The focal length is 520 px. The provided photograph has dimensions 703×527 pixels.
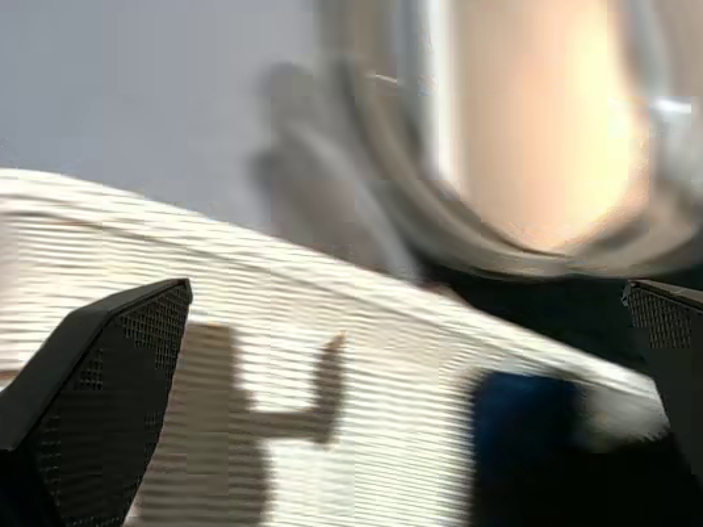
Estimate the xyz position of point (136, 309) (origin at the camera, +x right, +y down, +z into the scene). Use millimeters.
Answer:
(-37, 8, 89)

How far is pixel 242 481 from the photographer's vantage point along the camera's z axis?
0.807 feet

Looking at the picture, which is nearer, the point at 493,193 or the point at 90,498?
the point at 90,498

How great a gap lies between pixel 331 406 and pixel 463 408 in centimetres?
7.7

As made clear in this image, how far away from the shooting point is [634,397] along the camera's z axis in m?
0.309

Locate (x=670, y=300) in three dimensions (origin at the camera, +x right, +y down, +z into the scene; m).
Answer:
(0.057, 0.007, 0.092)

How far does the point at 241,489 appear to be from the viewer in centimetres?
24.5

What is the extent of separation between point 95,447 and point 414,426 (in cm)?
23.2

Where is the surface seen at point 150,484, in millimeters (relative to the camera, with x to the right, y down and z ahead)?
(-90, 99, 231)

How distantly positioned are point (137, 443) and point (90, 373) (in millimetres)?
19

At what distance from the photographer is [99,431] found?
0.076 m

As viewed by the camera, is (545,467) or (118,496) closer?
(118,496)

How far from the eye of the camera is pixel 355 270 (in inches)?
9.41

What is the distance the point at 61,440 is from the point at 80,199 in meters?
0.156

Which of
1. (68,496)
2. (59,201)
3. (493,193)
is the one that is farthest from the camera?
(493,193)

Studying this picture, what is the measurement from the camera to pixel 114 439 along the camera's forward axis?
80 millimetres

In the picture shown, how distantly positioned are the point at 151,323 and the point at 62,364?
0.073ft

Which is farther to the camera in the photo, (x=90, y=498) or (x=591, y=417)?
(x=591, y=417)

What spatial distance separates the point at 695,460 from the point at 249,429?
204 millimetres

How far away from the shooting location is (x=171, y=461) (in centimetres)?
23.7

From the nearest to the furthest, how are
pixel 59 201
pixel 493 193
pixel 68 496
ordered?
pixel 68 496, pixel 59 201, pixel 493 193

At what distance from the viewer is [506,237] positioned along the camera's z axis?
0.275m

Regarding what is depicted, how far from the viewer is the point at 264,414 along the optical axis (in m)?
0.256
